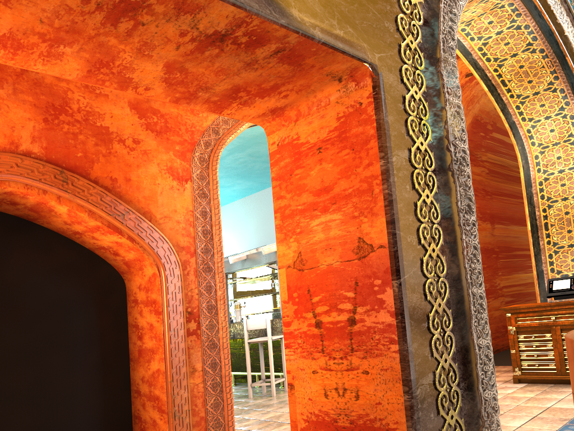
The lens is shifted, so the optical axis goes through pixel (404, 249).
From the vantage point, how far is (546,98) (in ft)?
20.6

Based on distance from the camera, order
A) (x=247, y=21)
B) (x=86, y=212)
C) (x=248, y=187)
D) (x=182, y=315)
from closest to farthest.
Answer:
(x=247, y=21)
(x=86, y=212)
(x=182, y=315)
(x=248, y=187)

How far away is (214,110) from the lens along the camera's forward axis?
3160 millimetres

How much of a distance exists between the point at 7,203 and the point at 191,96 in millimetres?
2757

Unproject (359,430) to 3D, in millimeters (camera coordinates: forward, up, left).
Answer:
(2892, -1091, 239)

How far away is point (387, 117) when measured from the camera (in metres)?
2.84

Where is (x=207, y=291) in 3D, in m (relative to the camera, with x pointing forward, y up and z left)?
(5.16, -0.45, 2.10)

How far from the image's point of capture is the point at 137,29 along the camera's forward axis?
7.25 feet

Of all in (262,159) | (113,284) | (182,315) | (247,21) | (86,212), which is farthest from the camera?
(262,159)

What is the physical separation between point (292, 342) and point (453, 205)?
1442 mm

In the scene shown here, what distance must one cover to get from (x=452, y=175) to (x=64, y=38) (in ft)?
7.19

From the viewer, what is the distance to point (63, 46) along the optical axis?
2.27 metres

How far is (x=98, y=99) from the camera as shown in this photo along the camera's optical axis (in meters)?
4.62

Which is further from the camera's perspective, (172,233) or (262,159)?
(262,159)

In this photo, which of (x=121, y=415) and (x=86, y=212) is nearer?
(x=86, y=212)

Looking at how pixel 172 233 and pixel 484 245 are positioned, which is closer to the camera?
pixel 172 233

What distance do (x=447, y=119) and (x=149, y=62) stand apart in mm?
1770

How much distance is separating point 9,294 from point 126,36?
142 inches

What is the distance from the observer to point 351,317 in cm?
295

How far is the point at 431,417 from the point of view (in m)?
2.76

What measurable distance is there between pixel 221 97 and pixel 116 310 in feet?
11.0

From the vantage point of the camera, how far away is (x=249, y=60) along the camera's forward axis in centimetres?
260

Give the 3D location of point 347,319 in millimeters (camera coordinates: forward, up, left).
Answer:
(2969, -430, 330)
